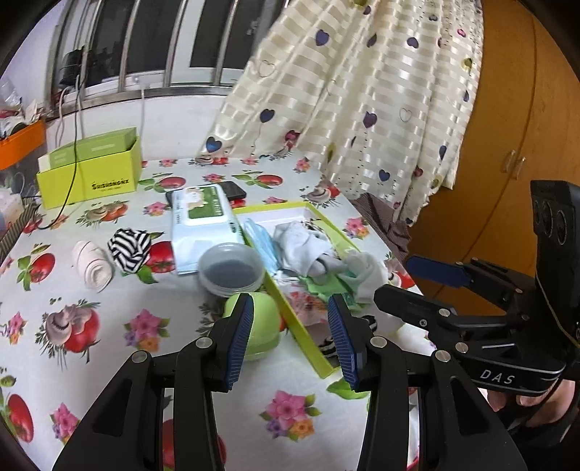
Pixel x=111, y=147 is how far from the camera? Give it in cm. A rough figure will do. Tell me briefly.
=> Looks like 31 centimeters.
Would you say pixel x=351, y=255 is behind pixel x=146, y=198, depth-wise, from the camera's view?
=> No
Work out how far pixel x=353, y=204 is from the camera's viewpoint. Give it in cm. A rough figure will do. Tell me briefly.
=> Depth: 74 centimeters.
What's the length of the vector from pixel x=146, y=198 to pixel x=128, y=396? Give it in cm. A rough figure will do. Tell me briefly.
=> 44 centimeters or so.
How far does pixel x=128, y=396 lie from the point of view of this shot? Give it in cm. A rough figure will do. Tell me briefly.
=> The camera is 5 centimeters from pixel x=128, y=396.
